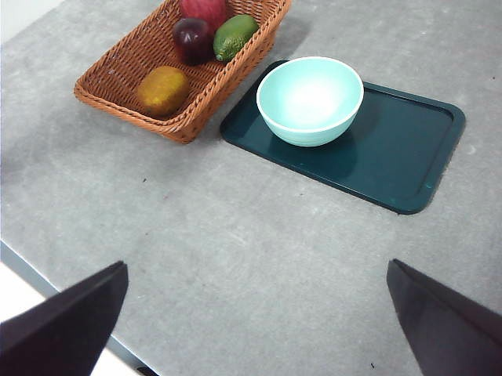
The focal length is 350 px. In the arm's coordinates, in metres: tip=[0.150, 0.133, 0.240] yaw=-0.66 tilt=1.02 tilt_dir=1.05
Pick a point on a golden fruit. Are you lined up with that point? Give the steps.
Golden fruit: pixel (162, 90)
Where the gripper would land if lowered vertically: (312, 375)
Gap right in the picture ≈ -0.155 m
Gap up in the picture ≈ 0.315 m
Picture right, in the arm's axes = (cos(yaw), sin(yaw)) = (cos(-0.66), sin(-0.66)) = (0.790, -0.613)
Picture up, in the arm's axes = (-sin(yaw), cos(yaw)) = (0.613, 0.790)
Move = gap right × picture right + gap up × picture up = -0.155 × (0.790, -0.613) + 0.315 × (0.613, 0.790) = (0.071, 0.344) m
Goal = tip + move = (0.150, 0.133) + (0.071, 0.344) = (0.221, 0.477) m
Length of the move = √(0.071² + 0.344²) = 0.351 m
Lined up (within 0.02 m)? 0.351 ≥ 0.02, so no
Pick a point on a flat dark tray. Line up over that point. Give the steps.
Flat dark tray: pixel (409, 149)
Where the gripper would land if lowered vertically: (312, 375)
Gap right in the picture ≈ 0.130 m
Gap up in the picture ≈ 0.225 m
Picture right, in the arm's axes = (cos(yaw), sin(yaw)) = (cos(-0.66), sin(-0.66)) = (0.790, -0.613)
Picture up, in the arm's axes = (-sin(yaw), cos(yaw)) = (0.613, 0.790)
Move = gap right × picture right + gap up × picture up = 0.130 × (0.790, -0.613) + 0.225 × (0.613, 0.790) = (0.241, 0.098) m
Goal = tip + move = (0.150, 0.133) + (0.241, 0.098) = (0.391, 0.231) m
Length of the move = √(0.241² + 0.098²) = 0.260 m
Lined up before the move (within 0.02 m)? 0.260 ≥ 0.02, so no
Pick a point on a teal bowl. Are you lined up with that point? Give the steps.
Teal bowl: pixel (310, 99)
Where the gripper would land if lowered vertically: (312, 375)
Gap right in the picture ≈ 0.027 m
Gap up in the picture ≈ 0.308 m
Picture right, in the arm's axes = (cos(yaw), sin(yaw)) = (cos(-0.66), sin(-0.66)) = (0.790, -0.613)
Picture up, in the arm's axes = (-sin(yaw), cos(yaw)) = (0.613, 0.790)
Move = gap right × picture right + gap up × picture up = 0.027 × (0.790, -0.613) + 0.308 × (0.613, 0.790) = (0.210, 0.227) m
Goal = tip + move = (0.150, 0.133) + (0.210, 0.227) = (0.360, 0.360) m
Length of the move = √(0.210² + 0.227²) = 0.309 m
Lined up (within 0.02 m)? 0.309 ≥ 0.02, so no
